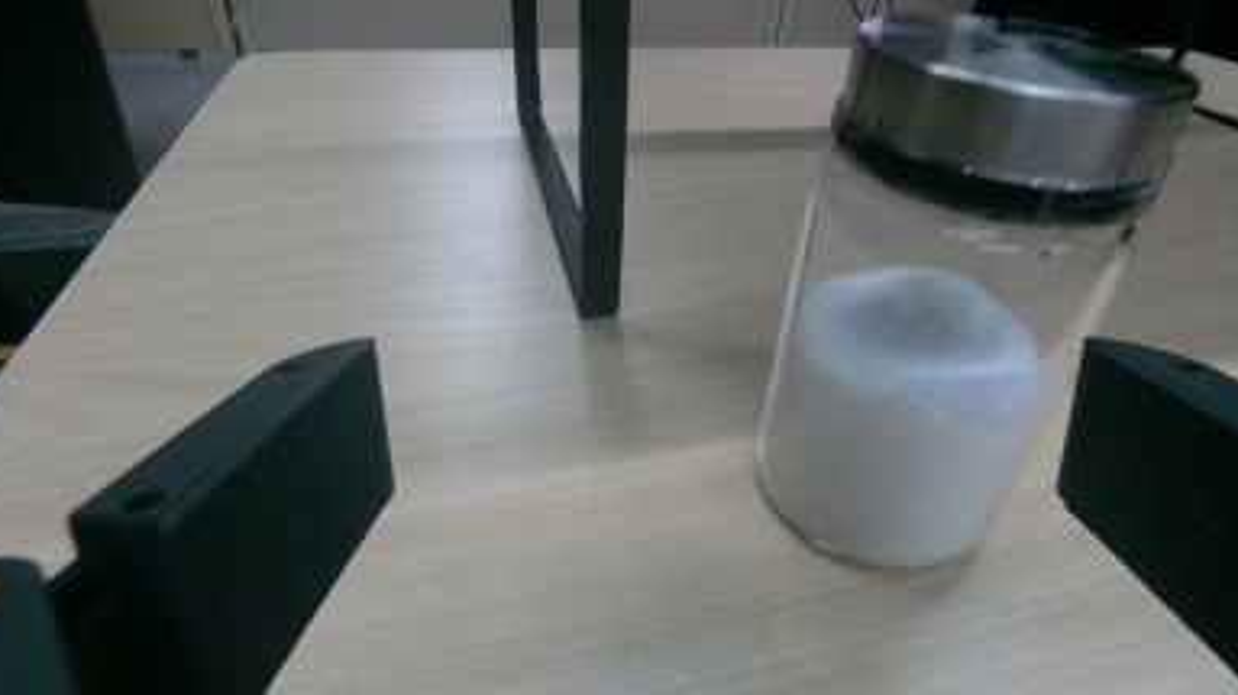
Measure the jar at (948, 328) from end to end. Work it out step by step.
Real size ≈ 10.7 cm
Endpoints: (879, 567), (1038, 24)
Apparent size = √((1038 - 879)² + (567 - 24)²) = 566 px
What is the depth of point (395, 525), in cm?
14.6
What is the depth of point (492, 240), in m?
0.24
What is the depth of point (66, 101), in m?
1.07
